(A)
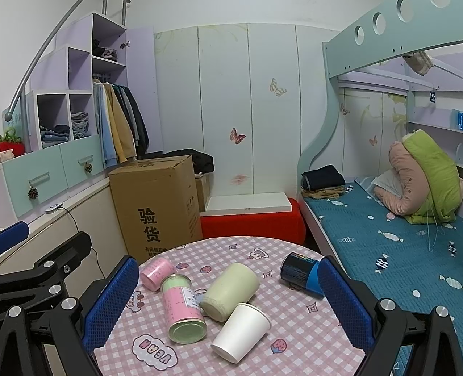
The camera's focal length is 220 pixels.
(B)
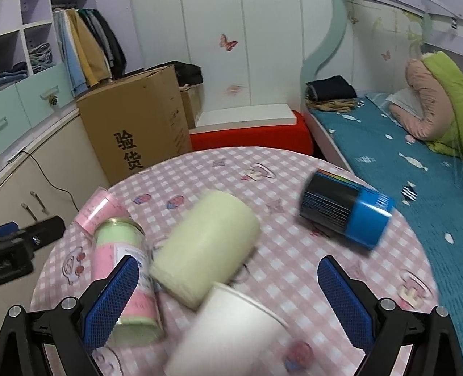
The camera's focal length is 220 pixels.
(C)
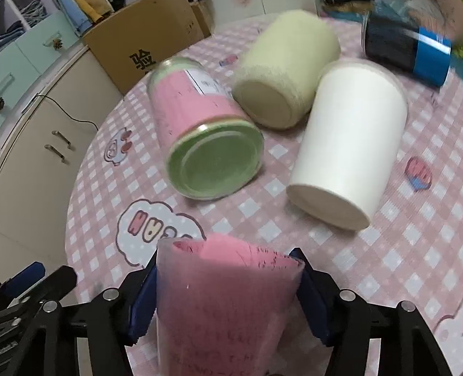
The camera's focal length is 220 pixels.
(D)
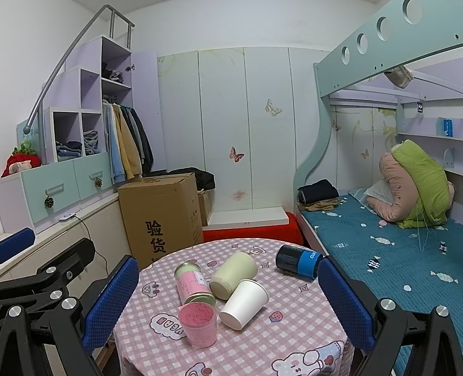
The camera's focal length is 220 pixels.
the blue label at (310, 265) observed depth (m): 0.47
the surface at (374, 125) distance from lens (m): 1.75
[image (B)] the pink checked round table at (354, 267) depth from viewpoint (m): 0.21
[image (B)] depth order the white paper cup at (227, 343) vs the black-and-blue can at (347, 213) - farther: black-and-blue can
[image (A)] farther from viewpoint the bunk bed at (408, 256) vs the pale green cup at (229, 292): bunk bed
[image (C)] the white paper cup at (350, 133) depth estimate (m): 0.10
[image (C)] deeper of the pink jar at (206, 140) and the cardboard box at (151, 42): cardboard box
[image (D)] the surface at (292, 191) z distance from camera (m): 1.96
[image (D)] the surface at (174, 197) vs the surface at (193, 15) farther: surface at (193, 15)
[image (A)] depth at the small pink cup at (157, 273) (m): 0.45
